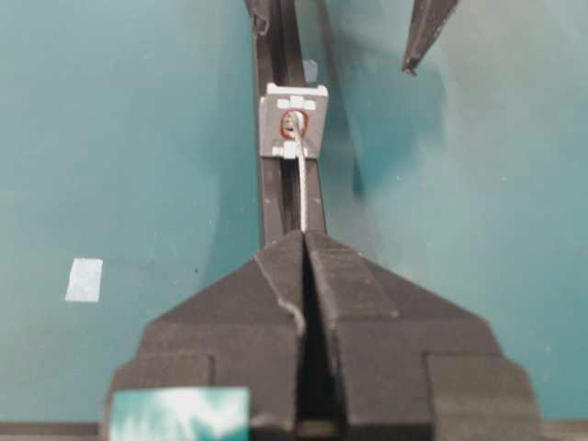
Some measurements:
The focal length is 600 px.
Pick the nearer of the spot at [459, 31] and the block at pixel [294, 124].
the block at pixel [294, 124]
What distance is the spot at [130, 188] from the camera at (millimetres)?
~236 millimetres
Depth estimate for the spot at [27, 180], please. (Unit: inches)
~9.2 inches
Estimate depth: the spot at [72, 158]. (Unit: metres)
~0.243 metres
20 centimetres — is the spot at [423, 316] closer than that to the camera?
yes
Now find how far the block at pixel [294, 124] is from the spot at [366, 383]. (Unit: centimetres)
~13.0 centimetres
